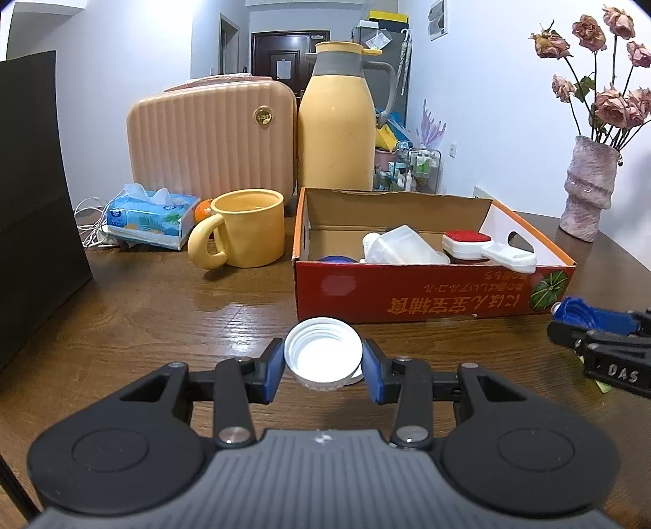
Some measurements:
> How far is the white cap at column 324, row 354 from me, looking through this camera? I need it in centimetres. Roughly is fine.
15 centimetres
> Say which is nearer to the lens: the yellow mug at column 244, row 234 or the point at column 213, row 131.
The yellow mug at column 244, row 234
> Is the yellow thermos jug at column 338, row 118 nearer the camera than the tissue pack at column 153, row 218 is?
No
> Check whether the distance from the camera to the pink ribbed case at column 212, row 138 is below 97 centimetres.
Yes
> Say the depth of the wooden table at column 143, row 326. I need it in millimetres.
276 millimetres
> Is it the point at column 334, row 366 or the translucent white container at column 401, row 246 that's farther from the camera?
The translucent white container at column 401, row 246
